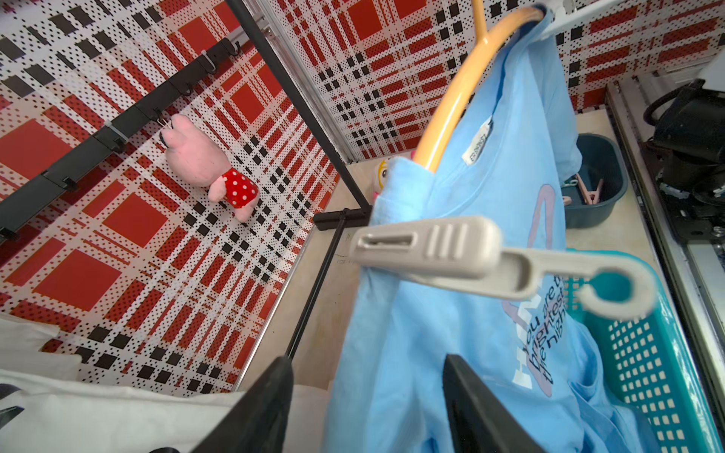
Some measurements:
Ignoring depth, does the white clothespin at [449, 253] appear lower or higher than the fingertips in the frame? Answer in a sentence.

The white clothespin at [449, 253] is higher in the frame.

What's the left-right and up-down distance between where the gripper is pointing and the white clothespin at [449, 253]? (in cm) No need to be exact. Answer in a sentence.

Move 2 cm right and 5 cm up.

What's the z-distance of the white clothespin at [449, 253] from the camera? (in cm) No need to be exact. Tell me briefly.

Looks like 6 cm.

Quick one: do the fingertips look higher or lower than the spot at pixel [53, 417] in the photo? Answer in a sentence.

In the photo, the fingertips appear higher than the spot at pixel [53, 417].

